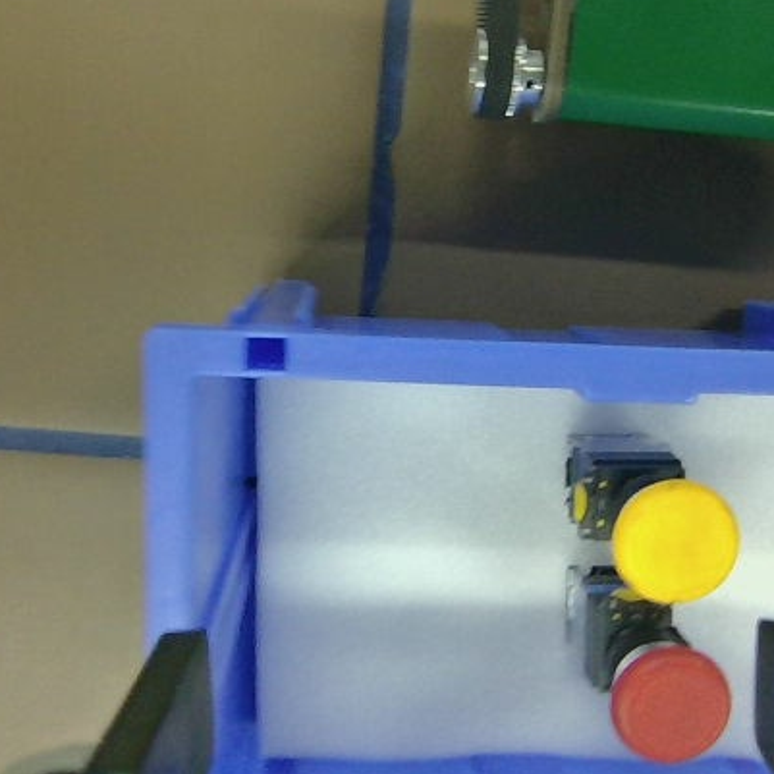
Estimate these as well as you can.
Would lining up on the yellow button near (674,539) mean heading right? yes
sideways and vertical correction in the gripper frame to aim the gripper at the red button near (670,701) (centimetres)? 6.7 to the right, 6.8 down
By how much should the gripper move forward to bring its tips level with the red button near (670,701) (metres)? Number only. 0.109
